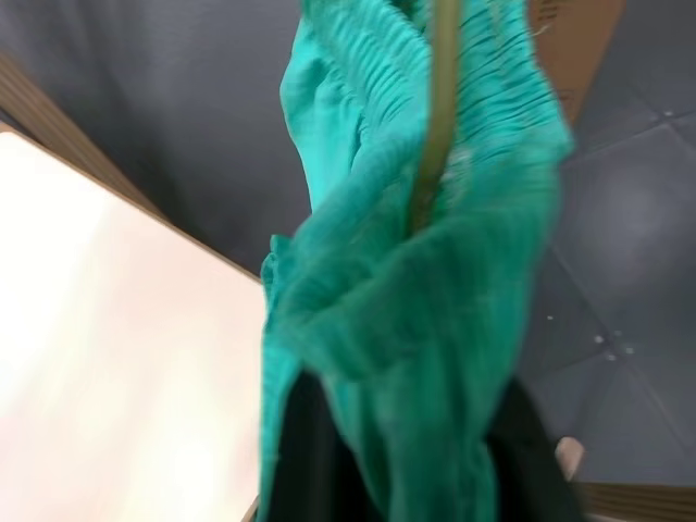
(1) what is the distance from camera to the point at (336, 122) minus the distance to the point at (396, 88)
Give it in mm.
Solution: Approx. 27 mm.
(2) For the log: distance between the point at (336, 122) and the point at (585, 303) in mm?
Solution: Approx. 929 mm.
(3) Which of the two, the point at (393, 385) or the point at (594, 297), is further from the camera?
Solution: The point at (594, 297).
